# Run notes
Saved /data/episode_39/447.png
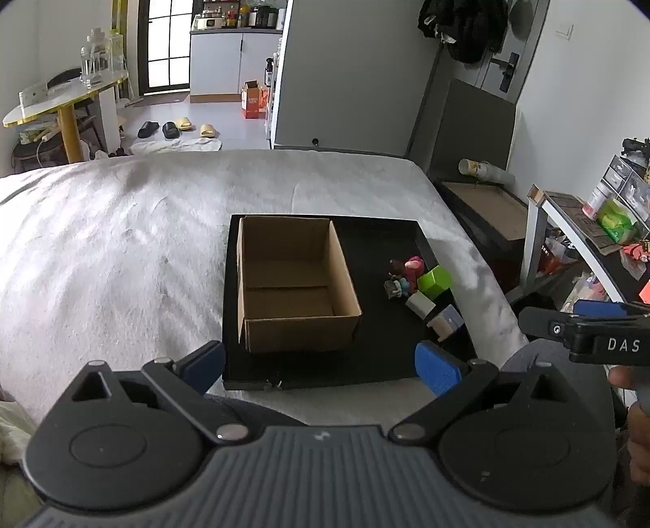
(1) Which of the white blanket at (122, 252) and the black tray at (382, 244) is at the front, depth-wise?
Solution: the white blanket
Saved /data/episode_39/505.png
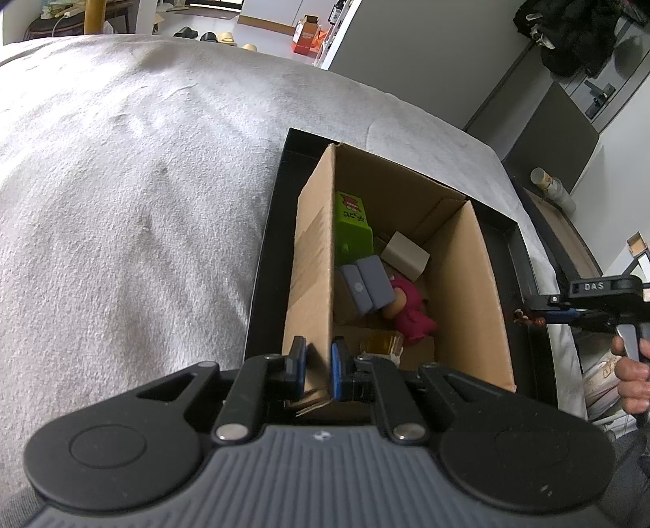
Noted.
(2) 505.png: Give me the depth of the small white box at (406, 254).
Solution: 29.9 centimetres
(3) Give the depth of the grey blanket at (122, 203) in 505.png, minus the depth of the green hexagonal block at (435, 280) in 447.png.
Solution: -27.9 centimetres
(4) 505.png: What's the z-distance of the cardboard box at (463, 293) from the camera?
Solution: 25.4 centimetres
